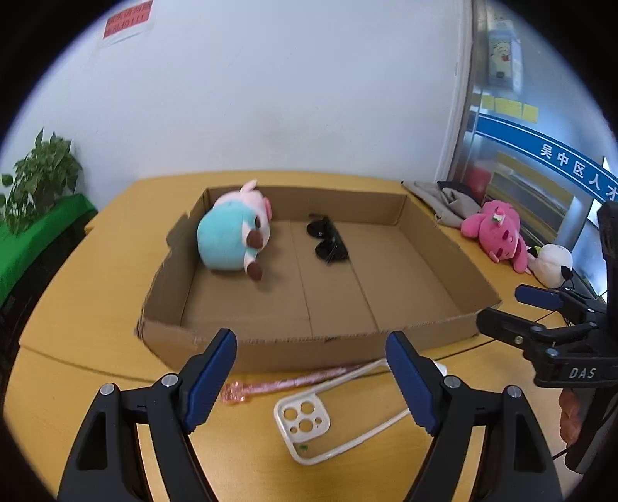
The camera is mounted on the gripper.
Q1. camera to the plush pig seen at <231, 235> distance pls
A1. Around 11.4 inches.

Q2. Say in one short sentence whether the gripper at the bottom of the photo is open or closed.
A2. The gripper is open.

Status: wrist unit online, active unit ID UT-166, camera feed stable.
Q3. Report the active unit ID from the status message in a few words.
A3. UT-166

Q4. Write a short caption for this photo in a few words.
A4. Plush toy and sunglasses in a cardboard box

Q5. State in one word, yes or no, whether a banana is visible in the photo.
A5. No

